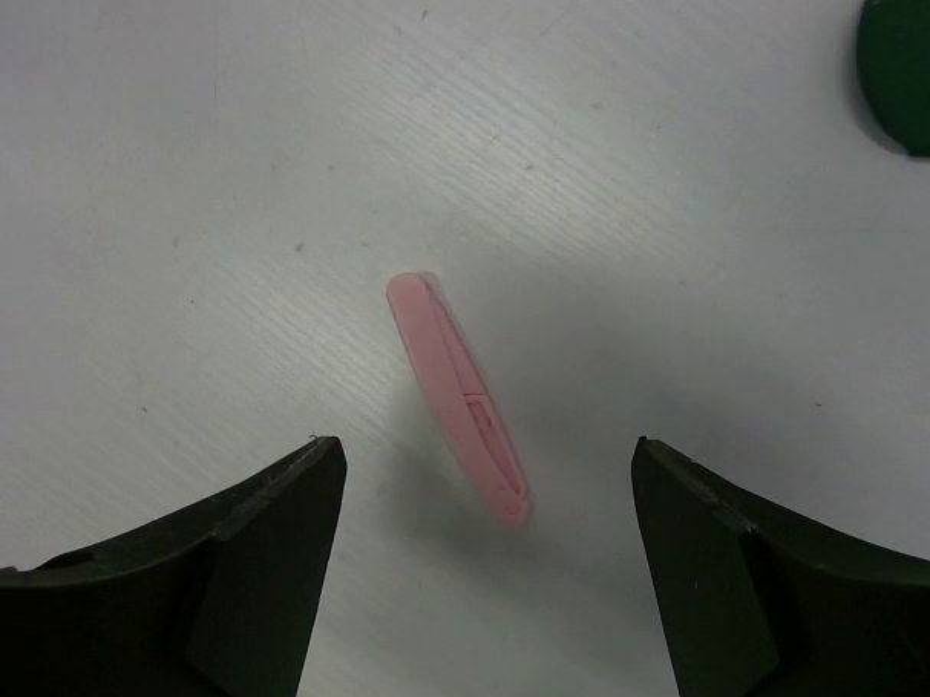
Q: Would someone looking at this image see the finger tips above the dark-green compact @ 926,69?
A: no
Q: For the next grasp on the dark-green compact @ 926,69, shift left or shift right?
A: right
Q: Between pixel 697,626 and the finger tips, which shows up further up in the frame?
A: the finger tips
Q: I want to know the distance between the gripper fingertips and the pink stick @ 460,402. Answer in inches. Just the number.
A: 1.1
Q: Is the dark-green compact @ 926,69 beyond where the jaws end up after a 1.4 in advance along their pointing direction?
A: yes
